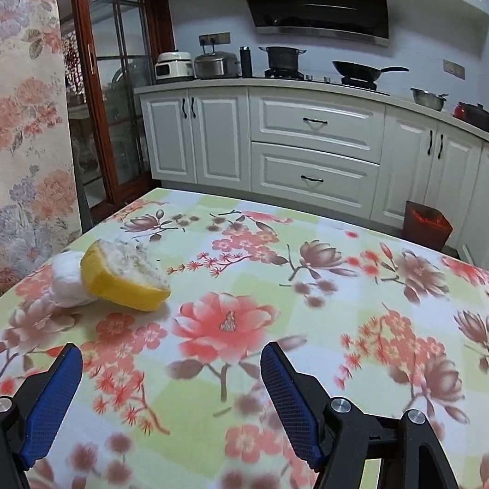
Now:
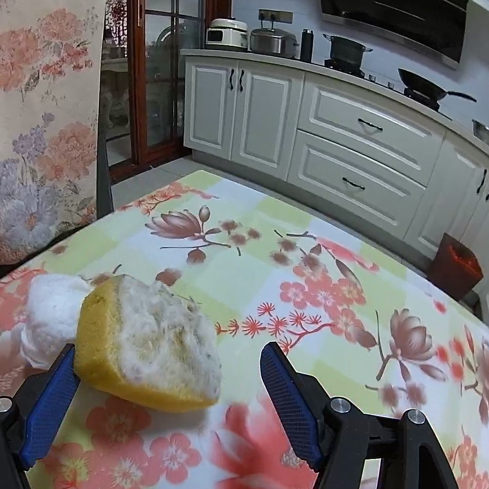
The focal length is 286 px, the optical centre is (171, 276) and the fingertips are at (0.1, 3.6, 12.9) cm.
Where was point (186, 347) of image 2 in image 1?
[142, 266]
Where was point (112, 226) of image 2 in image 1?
[96, 232]
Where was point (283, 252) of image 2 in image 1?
[215, 224]
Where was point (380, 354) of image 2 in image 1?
[291, 266]
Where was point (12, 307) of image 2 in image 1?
[39, 286]
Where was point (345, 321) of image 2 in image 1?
[261, 253]
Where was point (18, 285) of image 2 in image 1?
[40, 274]
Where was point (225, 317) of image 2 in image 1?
[176, 263]
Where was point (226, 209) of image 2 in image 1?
[175, 208]
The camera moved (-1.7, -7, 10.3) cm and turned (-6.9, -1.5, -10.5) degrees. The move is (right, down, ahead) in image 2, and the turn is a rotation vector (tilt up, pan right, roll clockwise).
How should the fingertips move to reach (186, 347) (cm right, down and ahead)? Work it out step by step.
Match in image 1: (142, 266)
Lens distortion: small
Corrected for the turn = (142, 266) rotated by (6.9, 1.5, 10.5) degrees = (155, 227)
Shift in y = 227 - 347 = -120 px
Pixels from centre = 227 - 276 = -49 px
Depth = (focal length * move down - pixels from centre * move ahead) / shift = (286 * (-7) - (-49) * 10.3) / (-120) = (-2002 - (-504.7)) / (-120) = -1497.3 / (-120) = 12.5 cm
Right of the camera = (x - centre x) * depth / focal length = (186 - 171) * 12.5 / 286 = 0.7 cm
Down from the camera = (y - centre y) * depth / focal length = (347 - 276) * 12.5 / 286 = 3.1 cm
From the fingertips = (right, down, depth) - fingertips = (0.7, 3.1, 12.5) - (0.1, 3.6, 12.9) = (0.6, -0.5, -0.4) cm
Would the fingertips close on that exact spot? yes
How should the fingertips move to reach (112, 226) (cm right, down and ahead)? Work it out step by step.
Match in image 1: (96, 232)
Lens distortion: small
Corrected for the turn = (96, 232) rotated by (6.9, 1.5, 10.5) degrees = (115, 184)
Shift in y = 184 - 226 = -42 px
Pixels from centre = 184 - 276 = -92 px
Depth = (focal length * move down - pixels from centre * move ahead) / shift = (286 * (-7) - (-92) * 10.3) / (-42) = (-2002 - (-947.6)) / (-42) = -1054.4 / (-42) = 25.1 cm
Right of the camera ≈ -5.3 cm
Down from the camera ≈ -4.5 cm
From the fingertips = (right, down, depth) - fingertips = (-5.3, -4.5, 25.1) - (0.1, 3.6, 12.9) = (-5.4, -8.1, 12.2) cm
Would the fingertips close on that exact spot? no
